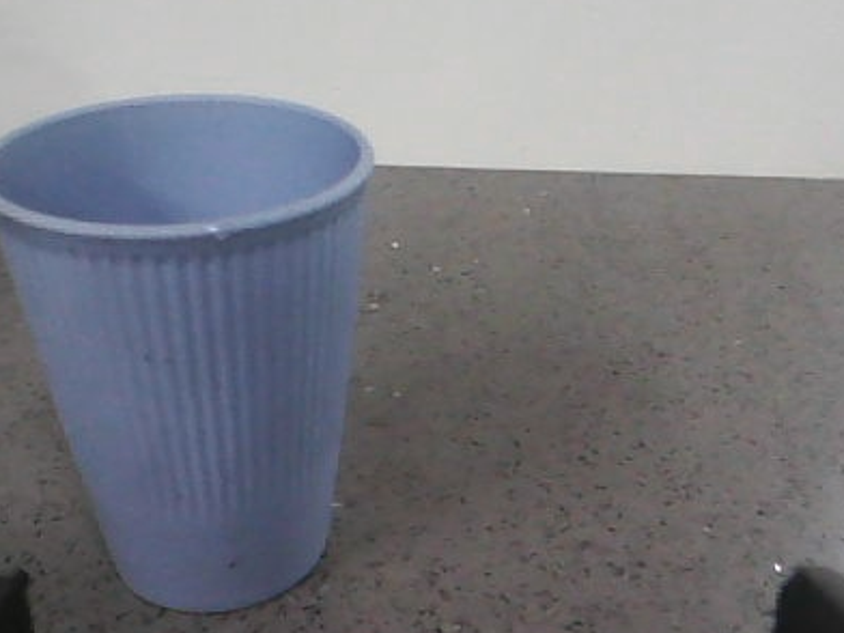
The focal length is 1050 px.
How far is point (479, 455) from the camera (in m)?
0.32
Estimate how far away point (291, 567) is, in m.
0.26
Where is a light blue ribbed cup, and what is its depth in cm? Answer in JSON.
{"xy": [181, 231], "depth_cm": 19.6}
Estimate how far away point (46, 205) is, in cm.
23.9
